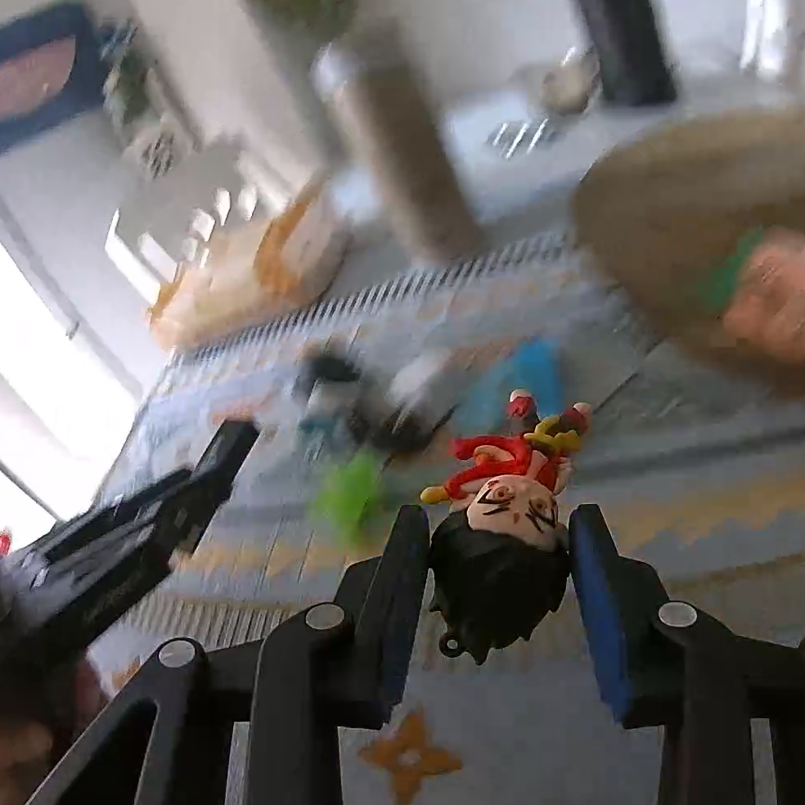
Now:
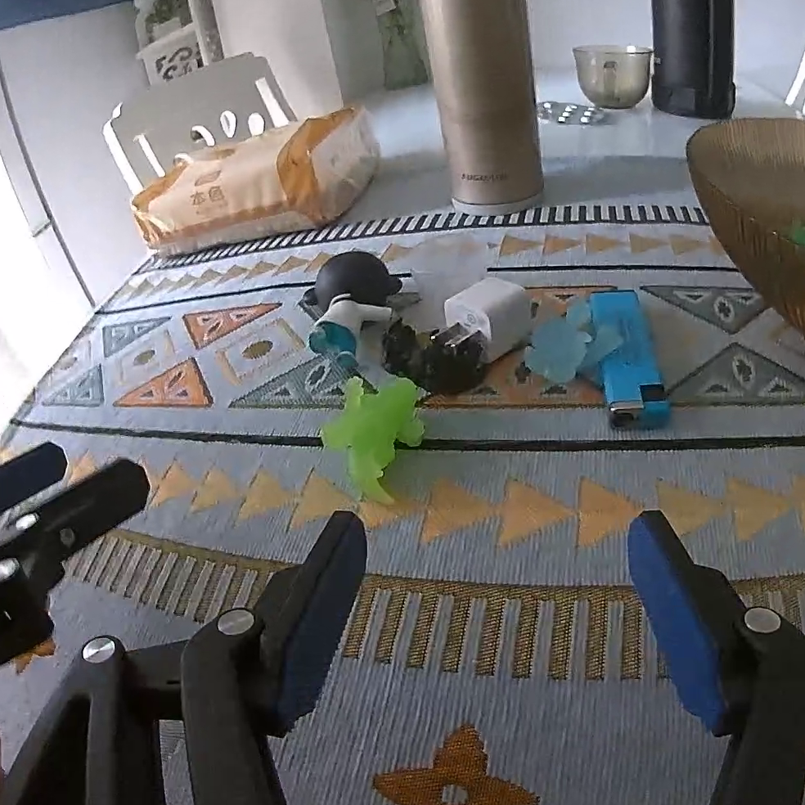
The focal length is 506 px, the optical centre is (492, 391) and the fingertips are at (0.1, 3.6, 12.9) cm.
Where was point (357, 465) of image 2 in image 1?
[339, 525]
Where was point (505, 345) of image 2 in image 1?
[443, 411]
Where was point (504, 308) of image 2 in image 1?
[436, 382]
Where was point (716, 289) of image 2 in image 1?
[632, 313]
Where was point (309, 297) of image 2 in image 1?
[298, 384]
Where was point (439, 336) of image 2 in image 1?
[387, 419]
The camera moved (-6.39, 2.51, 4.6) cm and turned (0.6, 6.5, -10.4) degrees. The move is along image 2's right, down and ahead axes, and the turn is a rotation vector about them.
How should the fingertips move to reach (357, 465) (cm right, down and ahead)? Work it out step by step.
In image 1: (339, 525)
Lens distortion: too large to triangulate
Estimated depth: about 17.8 cm
Right of the camera: about -4.9 cm
Down from the camera: about 2.7 cm
Offset = (right, down, depth) - fingertips = (-4.9, 2.7, 17.8) - (0.1, 3.6, 12.9) = (-5.0, -0.9, 4.9) cm
Is that point where the fingertips would close? no
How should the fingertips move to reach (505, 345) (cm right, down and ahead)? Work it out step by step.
In image 1: (443, 411)
Lens distortion: small
Without the rotation = (443, 411) rotated by (-0.6, -6.5, 10.4) degrees = (381, 402)
Parallax in x = 381 - 505 = -124 px
Pixels from centre = 381 - 492 = -111 px
Depth = (focal length * move right - pixels from centre * move ahead) / parallax = (506 * (-6.39) - (-111) * 4.6) / (-124) = (-3233.34 - (-510.6)) / (-124) = -2722.74 / (-124) = 22.0 cm
Right of the camera = (x - centre x) * depth / focal length = (505 - 492) * 22.0 / 506 = 0.6 cm
Down from the camera = (y - centre y) * depth / focal length = (345 - 391) * 22.0 / 506 = -2.0 cm
Offset = (right, down, depth) - fingertips = (0.6, -2.0, 22.0) - (0.1, 3.6, 12.9) = (0.5, -5.6, 9.1) cm
Is that point where the fingertips would close? no
